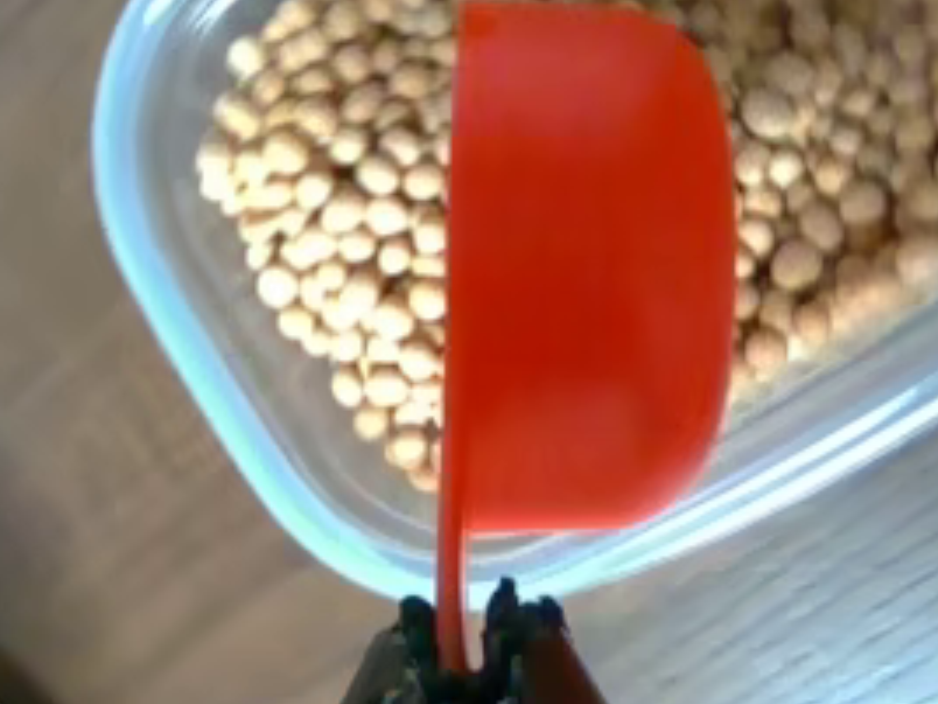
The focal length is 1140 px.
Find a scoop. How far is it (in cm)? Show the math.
Location: (586, 253)
Edge pixels: (451, 334), (731, 343)
Apparent size = sqrt((731 - 451)^2 + (343 - 334)^2) = 280 px
Physical size ≈ 2.5 cm
Depth = focal length * physical size / apparent size = 1140 * 2.5 / 280 = 10.2 cm
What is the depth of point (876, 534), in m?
0.214
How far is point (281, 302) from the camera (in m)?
0.190
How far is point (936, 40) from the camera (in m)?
0.161
